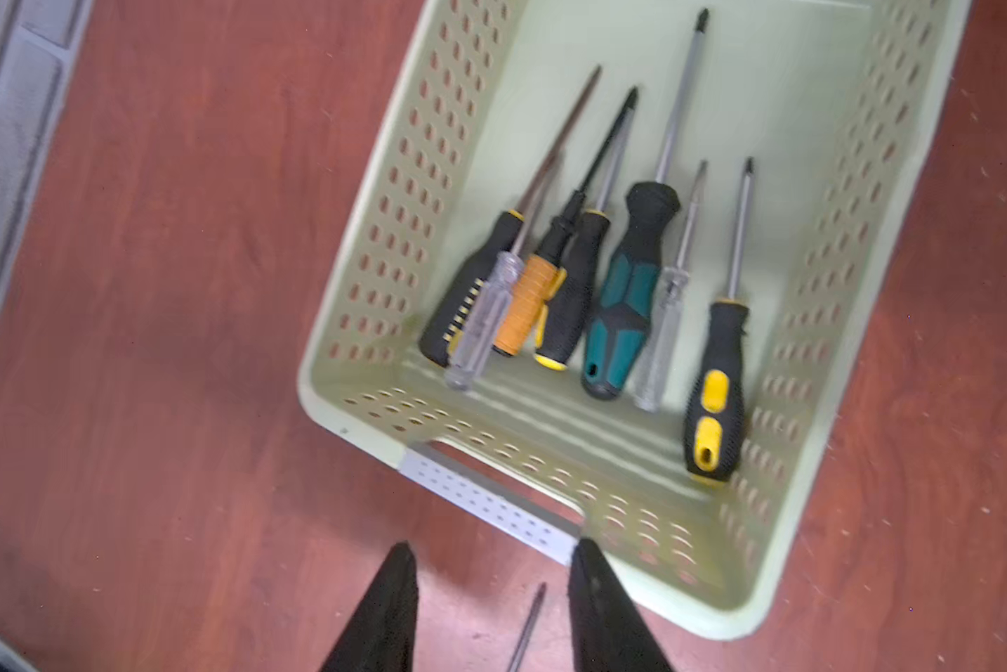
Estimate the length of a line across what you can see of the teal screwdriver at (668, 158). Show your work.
Real size ≈ 20.1 cm
Edges: (599, 398), (707, 23)
Size in pixels = √((707 - 599)² + (398 - 23)²) = 390 px
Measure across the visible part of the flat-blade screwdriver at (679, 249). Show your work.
Real size ≈ 13.0 cm
Edges: (641, 409), (701, 161)
Size in pixels = √((701 - 641)² + (409 - 161)²) = 255 px
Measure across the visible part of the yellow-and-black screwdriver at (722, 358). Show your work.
Real size ≈ 15.5 cm
Edges: (708, 477), (747, 159)
Size in pixels = √((747 - 708)² + (477 - 159)²) = 320 px
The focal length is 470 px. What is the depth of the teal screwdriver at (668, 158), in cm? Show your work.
Depth = focal length · real size / size in pixels = 470 · 20.1 / 390 = 24.2 cm
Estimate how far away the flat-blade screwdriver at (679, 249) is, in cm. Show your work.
Depth = focal length · real size / size in pixels = 470 · 13.0 / 255 = 24.0 cm
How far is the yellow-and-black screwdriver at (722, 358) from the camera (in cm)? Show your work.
Depth = focal length · real size / size in pixels = 470 · 15.5 / 320 = 22.8 cm
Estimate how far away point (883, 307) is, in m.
0.229
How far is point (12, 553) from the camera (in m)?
0.387
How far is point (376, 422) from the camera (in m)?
0.223
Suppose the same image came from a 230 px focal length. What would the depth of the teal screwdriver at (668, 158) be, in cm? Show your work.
Depth = focal length · real size / size in pixels = 230 · 20.1 / 390 = 11.9 cm
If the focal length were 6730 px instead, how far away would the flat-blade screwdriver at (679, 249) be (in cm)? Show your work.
Depth = focal length · real size / size in pixels = 6730 · 13.0 / 255 = 343.1 cm
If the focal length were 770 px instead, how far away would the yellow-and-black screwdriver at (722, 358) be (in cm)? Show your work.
Depth = focal length · real size / size in pixels = 770 · 15.5 / 320 = 37.3 cm
